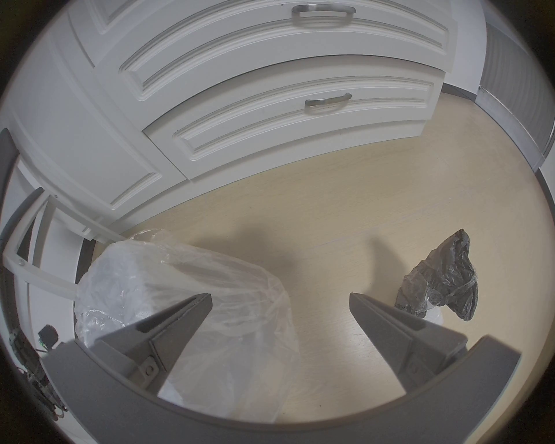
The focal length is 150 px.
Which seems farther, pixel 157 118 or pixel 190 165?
pixel 190 165

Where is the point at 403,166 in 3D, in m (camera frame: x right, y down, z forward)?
(0.363, -0.160, 0.335)

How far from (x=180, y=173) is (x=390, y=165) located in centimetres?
58.7

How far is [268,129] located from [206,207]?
11.12 inches

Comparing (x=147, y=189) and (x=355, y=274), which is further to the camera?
(x=147, y=189)

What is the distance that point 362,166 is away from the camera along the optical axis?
36.5 centimetres

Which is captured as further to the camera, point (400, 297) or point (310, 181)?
point (310, 181)

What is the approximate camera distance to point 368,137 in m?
0.372

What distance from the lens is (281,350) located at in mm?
230

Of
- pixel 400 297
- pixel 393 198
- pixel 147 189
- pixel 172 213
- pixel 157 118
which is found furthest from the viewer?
pixel 172 213

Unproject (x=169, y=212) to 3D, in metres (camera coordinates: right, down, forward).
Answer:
(-0.389, -0.037, 0.466)

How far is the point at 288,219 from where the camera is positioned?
1.139ft

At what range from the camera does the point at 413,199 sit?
292 millimetres

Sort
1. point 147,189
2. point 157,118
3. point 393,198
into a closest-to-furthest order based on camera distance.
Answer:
point 157,118
point 393,198
point 147,189

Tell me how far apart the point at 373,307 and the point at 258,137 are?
1.206 ft

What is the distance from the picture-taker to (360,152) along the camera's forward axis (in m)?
0.387

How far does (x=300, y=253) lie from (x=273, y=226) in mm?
90

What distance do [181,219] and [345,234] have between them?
476 mm

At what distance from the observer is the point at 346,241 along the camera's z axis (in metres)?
0.294

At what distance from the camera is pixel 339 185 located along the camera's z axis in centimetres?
35.6

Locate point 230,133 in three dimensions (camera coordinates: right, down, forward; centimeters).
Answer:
(-10.5, -20.0, 29.9)

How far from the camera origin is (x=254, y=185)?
418mm

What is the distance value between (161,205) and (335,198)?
0.559 meters
